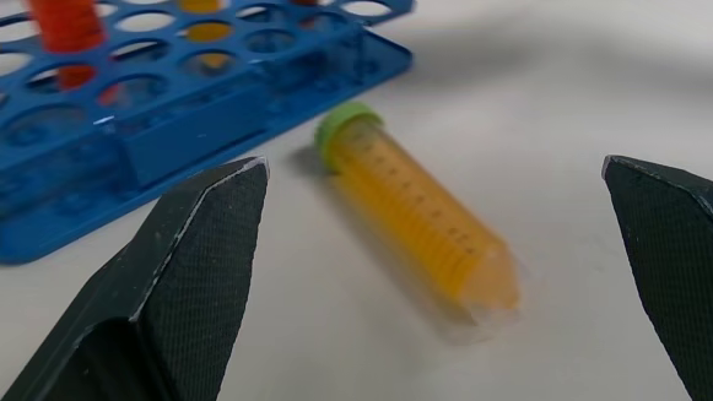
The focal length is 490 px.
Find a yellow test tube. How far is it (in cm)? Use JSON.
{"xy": [454, 255], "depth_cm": 17.0}
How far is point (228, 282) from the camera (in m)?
0.080
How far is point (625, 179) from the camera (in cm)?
9.5
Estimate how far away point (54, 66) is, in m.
0.227
